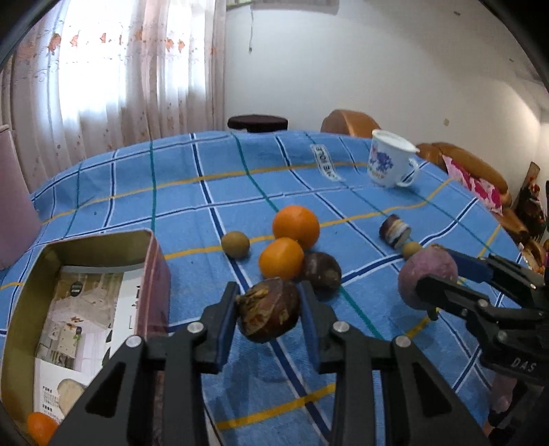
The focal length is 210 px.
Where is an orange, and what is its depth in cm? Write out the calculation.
Pixel: (294, 222)
Edges: (274, 216), (319, 234)
Apparent span = sqrt((319 - 274)^2 + (234 - 216)^2) = 48 px
Physical span ≈ 4.6 cm
Depth = focal length * physical span / apparent span = 210 * 4.6 / 48 = 20.1 cm
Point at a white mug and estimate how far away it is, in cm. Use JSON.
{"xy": [391, 158], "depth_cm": 32.8}
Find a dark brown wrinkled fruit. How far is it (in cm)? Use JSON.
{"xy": [269, 307], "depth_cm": 9.9}
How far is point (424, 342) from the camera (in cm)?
12.6
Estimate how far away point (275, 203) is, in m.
0.279
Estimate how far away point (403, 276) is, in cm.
12.6
